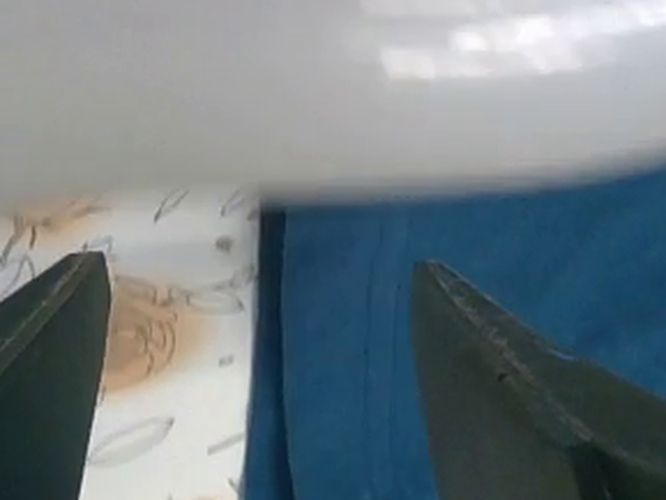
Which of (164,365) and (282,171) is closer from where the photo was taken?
(282,171)

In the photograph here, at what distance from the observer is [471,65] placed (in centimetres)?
16.9

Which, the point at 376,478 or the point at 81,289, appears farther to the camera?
the point at 376,478

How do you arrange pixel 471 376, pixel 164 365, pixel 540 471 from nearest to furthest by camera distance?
1. pixel 540 471
2. pixel 471 376
3. pixel 164 365

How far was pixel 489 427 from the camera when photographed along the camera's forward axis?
101 millimetres

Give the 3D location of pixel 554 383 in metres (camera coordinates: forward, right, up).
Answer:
(0.095, 0.022, -0.013)

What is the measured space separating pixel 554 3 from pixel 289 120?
53mm

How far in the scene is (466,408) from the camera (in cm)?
11.2

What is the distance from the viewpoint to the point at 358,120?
16.9 cm

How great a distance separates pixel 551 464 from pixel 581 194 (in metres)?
0.12

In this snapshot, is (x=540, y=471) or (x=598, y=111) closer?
(x=540, y=471)

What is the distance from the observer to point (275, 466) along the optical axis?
0.725ft

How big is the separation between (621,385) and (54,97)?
0.328ft

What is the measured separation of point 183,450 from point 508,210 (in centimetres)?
9.0

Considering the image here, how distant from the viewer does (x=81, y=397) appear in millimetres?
135

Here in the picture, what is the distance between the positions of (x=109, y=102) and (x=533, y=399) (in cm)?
9.3

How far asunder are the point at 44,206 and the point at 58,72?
0.03m

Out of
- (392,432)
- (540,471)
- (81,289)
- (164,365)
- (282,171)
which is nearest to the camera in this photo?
(540,471)

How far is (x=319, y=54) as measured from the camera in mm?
158

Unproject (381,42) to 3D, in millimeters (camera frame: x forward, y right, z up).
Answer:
(161, 9, 37)

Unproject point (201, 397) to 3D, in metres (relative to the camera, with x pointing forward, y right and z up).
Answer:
(0.200, -0.029, -0.032)

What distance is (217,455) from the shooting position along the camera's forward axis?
0.698ft

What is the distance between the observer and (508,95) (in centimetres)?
17.6
